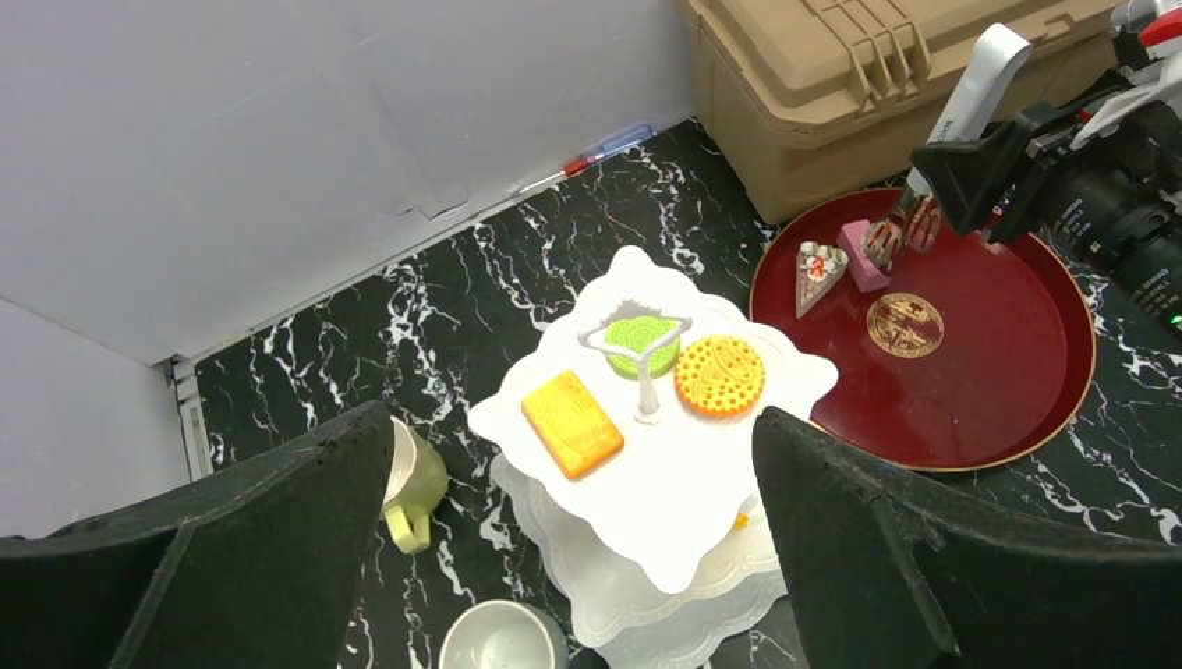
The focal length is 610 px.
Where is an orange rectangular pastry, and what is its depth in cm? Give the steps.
Location: (580, 435)
Endpoints: (544, 386), (600, 464)
Span in the image = √((600 - 544)² + (464 - 386)²) = 96 px
Physical span ≈ 5.4 cm
Distance from the camera = focal length · physical span / span in the image = 610 · 5.4 / 96 = 34.3 cm
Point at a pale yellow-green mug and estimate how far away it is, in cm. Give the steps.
Location: (416, 488)
Endpoints: (408, 554), (421, 437)
Span in the image = √((421 - 408)² + (554 - 437)²) = 118 px
Physical span ≈ 9.4 cm
Distance from the camera = focal length · physical span / span in the image = 610 · 9.4 / 118 = 48.6 cm
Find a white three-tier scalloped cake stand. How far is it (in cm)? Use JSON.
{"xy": [671, 581], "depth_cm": 28.1}
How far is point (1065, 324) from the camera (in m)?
0.56
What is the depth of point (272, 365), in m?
0.69
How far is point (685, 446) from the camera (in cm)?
31.9
